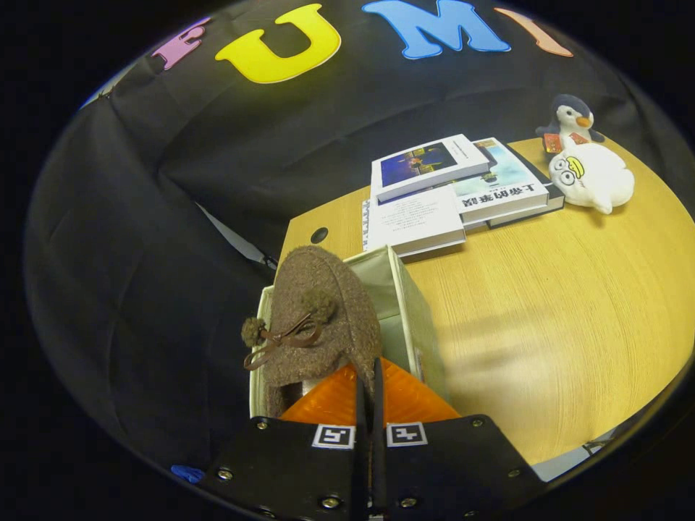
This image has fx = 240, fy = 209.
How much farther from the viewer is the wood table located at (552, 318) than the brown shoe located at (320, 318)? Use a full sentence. Compared with the brown shoe located at (320, 318), the wood table located at (552, 318) is farther from the lens by 0.080 m.
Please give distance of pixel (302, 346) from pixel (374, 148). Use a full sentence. Pixel (374, 148) lies at a distance from pixel (302, 346) of about 0.669 m.
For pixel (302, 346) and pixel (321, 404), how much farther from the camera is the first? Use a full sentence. The depth of pixel (302, 346) exceeds that of pixel (321, 404) by 0.056 m.
